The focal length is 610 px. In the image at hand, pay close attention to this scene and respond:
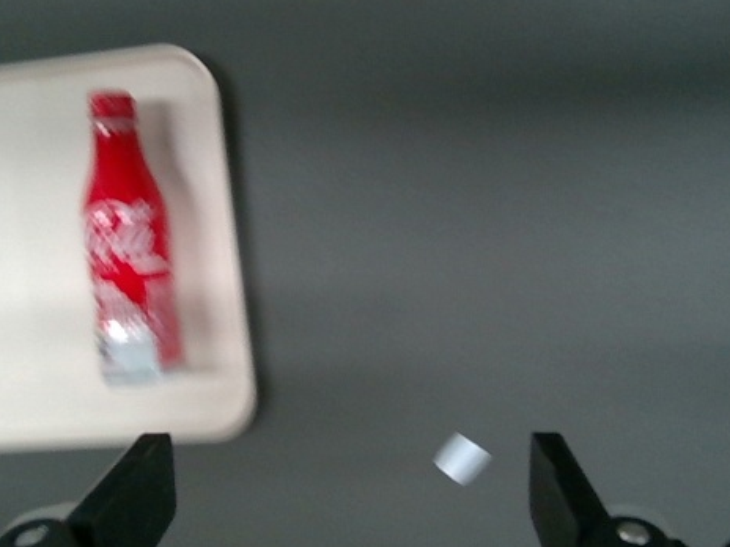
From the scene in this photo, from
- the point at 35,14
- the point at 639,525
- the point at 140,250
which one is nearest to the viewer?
the point at 639,525

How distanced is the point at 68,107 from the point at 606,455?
0.431 metres

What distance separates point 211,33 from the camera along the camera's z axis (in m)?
0.400

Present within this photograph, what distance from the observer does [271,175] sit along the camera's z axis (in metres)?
0.407

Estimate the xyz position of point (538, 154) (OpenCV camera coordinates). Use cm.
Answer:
(11.2, -7.7, 38.3)

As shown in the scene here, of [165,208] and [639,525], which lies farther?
[165,208]

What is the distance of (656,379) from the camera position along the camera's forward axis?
1.280ft

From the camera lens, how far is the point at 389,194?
39.8cm

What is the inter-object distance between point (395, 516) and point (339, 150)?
250 millimetres

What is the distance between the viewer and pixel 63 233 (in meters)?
0.425

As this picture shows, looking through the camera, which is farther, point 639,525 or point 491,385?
point 491,385

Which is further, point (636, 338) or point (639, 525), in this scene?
point (636, 338)

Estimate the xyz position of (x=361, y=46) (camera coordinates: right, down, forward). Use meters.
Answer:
(-0.003, -0.149, 0.389)

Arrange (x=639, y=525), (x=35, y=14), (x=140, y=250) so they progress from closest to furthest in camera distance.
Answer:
(x=639, y=525) < (x=140, y=250) < (x=35, y=14)

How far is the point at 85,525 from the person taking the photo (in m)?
0.110

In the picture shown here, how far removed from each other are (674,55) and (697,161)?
0.068 meters

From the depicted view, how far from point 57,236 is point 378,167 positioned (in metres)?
0.229

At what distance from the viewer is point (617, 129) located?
0.375 metres

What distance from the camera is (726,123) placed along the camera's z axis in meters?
0.366

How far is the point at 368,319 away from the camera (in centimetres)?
40.9

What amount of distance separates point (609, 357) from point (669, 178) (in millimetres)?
121

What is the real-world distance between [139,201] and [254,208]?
0.242 ft

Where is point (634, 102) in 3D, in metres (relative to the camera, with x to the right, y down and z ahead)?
(0.171, -0.108, 0.371)
